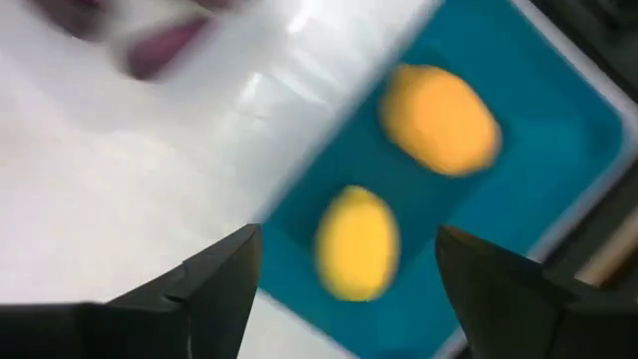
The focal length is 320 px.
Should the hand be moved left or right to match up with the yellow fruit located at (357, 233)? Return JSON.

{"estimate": "right"}

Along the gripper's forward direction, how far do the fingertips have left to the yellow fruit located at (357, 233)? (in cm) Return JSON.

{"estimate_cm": 6.6}

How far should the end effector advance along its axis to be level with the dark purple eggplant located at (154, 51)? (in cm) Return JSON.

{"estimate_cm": 10.2}

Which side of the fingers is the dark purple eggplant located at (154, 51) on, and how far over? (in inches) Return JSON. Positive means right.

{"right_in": -4.2}

